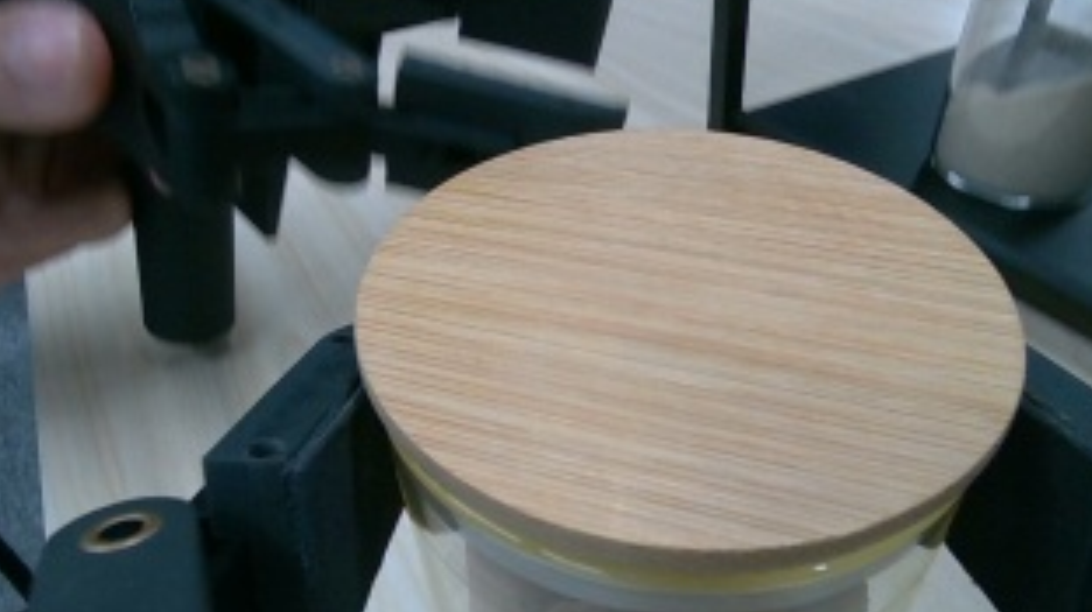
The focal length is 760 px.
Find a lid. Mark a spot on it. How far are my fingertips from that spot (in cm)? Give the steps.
Where the fingertips would meet: at (654, 355), depth ≈ 11.2 cm
Lid: at (691, 337), depth ≈ 7.9 cm
Forward = object depth - fingertip depth = 7.9 - 11.2 = -3.3 cm
Right of the fingertips ≈ 0.1 cm
Down from the fingertips ≈ -0.4 cm
Total distance = sqrt(forward^2 + right^2 + down^2) = sqrt((-3.3)^2 + 0.1^2 + (-0.4)^2) = 3.3 cm
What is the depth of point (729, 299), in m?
0.084
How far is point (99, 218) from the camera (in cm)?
21.7
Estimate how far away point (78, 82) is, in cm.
15.1
